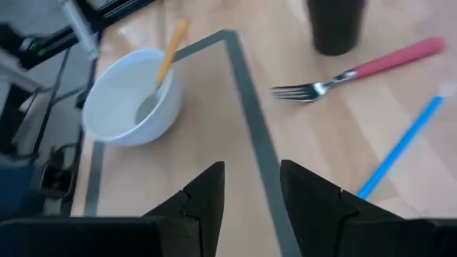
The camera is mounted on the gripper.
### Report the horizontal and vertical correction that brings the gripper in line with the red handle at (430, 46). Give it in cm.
21.5 to the right and 5.3 up

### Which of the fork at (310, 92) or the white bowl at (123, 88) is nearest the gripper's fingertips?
fork

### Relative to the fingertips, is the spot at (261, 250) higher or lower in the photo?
lower

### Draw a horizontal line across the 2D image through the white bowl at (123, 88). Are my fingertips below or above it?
below

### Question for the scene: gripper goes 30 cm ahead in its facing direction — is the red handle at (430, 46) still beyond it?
no

